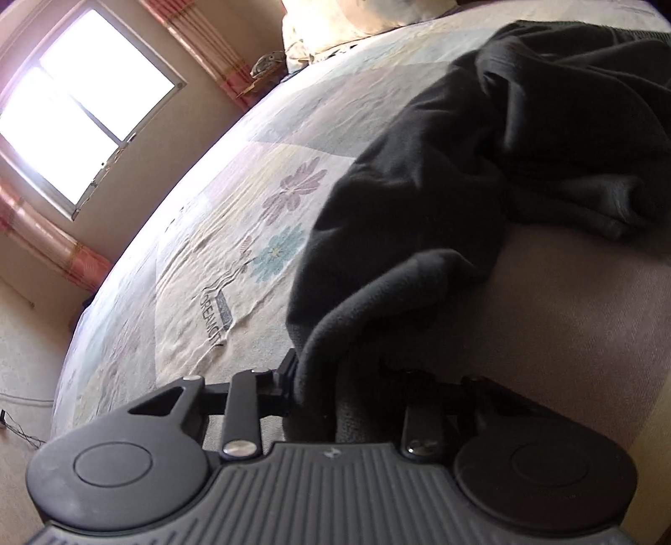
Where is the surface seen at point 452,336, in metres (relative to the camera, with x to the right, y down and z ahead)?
(0.065, 0.029, 0.160)

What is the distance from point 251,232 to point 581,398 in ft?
1.266

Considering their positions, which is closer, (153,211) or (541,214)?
(541,214)

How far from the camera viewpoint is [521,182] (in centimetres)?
15.6

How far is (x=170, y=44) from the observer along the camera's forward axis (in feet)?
5.396

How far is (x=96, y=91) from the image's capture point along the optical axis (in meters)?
1.585

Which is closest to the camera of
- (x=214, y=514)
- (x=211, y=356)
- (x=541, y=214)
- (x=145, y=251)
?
(x=214, y=514)

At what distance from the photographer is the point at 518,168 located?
0.510 ft

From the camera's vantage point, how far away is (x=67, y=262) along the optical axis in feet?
5.757

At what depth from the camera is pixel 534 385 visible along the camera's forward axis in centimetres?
12.1

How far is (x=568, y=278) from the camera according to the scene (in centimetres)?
13.5

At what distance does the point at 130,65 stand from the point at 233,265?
2.585m

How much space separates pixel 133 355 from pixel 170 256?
0.233 metres

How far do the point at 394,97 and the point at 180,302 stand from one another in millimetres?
426

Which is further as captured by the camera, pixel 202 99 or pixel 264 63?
pixel 202 99

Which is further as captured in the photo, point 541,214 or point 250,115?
point 250,115

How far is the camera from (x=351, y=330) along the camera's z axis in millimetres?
105

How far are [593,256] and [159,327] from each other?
0.504m

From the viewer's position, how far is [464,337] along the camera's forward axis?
0.157 metres

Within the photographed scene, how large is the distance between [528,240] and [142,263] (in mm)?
873

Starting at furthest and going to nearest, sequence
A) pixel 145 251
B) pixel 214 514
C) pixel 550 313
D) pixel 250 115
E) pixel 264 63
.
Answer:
pixel 264 63, pixel 250 115, pixel 145 251, pixel 550 313, pixel 214 514

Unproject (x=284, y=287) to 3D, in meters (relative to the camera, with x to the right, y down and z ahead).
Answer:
(-0.044, 0.003, 0.283)

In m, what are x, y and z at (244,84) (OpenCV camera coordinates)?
(-0.665, -1.500, 1.943)
